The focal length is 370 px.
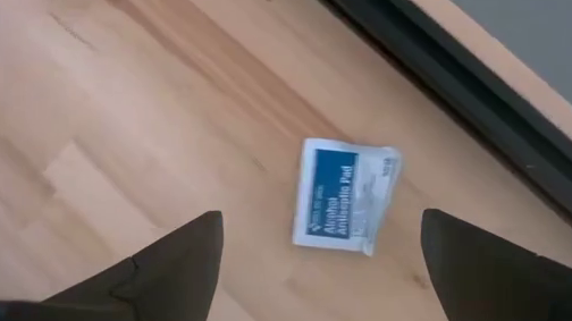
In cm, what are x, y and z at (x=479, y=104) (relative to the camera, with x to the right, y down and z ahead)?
(7.8, -2.3, 14.7)

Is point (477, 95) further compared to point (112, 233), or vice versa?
point (112, 233)

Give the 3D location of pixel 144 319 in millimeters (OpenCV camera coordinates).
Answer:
(-23, 26, 61)

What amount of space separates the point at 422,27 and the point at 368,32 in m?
0.028

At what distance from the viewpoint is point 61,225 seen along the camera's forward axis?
181 mm

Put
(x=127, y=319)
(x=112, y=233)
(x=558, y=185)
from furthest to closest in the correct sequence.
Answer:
(x=112, y=233) > (x=558, y=185) > (x=127, y=319)

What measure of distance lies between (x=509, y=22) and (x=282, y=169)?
0.124 metres

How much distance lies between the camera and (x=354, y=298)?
0.553ft

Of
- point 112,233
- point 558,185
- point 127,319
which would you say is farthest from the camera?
point 112,233

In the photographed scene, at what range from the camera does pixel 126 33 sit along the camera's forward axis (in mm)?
181

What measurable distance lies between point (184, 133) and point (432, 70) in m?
0.115

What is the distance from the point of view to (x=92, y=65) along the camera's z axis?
7.17 inches

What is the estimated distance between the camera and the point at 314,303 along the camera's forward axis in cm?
16.9

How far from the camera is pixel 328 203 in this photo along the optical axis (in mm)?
169

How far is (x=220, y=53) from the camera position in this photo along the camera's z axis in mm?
176

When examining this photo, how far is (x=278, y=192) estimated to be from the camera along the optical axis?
172mm

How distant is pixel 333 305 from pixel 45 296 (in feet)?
0.457

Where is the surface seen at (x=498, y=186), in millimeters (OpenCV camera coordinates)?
(97, 12, 166)

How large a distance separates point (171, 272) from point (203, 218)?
25mm

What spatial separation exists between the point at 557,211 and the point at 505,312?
124 mm

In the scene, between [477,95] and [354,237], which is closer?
[477,95]

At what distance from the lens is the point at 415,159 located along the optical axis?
16.7 cm
